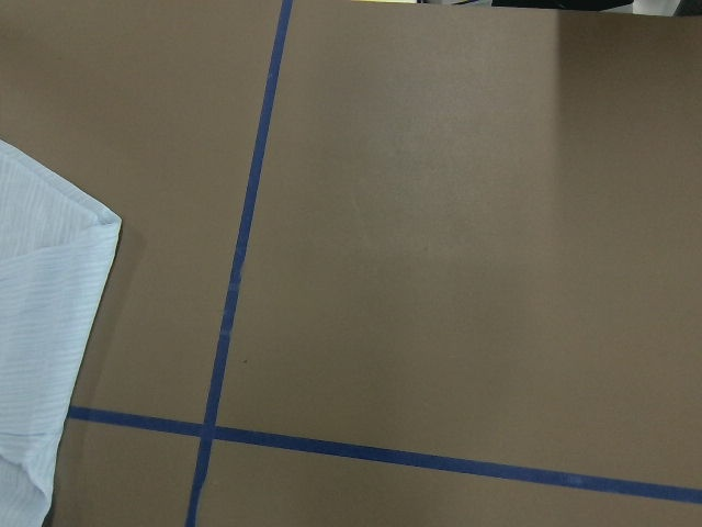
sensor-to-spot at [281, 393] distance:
0.403 meters
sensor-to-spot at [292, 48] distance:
0.474 meters
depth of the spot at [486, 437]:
0.383 meters
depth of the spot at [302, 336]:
0.412 meters
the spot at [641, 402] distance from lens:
0.380 meters
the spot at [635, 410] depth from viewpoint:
0.379 meters
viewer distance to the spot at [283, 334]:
0.414 meters
